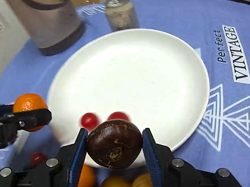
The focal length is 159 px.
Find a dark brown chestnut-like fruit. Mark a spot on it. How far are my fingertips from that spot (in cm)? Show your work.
Where the fingertips would meet: at (115, 137), depth ≈ 12.9 cm
Dark brown chestnut-like fruit: at (114, 143), depth ≈ 10.3 cm
Ahead = object depth − fingertip depth = 10.3 − 12.9 = -2.6 cm
Right of the fingertips ≈ -0.1 cm
Down from the fingertips ≈ -0.4 cm
Straight-line distance = √(ahead² + right² + down²) = √((-2.6)² + (-0.1)² + (-0.4)²) = 2.6 cm
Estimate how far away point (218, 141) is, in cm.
17.4
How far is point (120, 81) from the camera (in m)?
0.28
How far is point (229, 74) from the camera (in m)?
0.22
